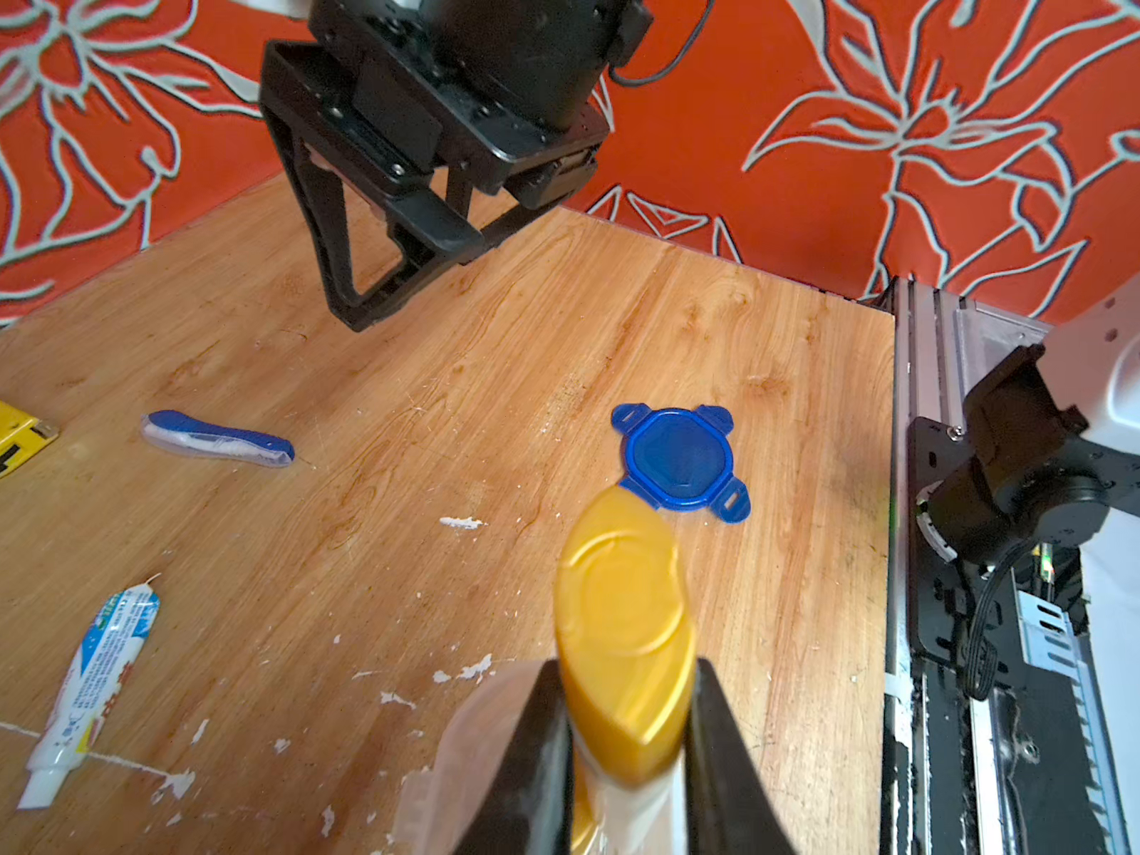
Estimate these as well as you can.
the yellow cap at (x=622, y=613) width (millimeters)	23
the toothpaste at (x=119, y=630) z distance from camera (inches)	10
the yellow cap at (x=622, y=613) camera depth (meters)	0.08
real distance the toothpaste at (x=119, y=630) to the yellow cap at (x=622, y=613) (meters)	0.34
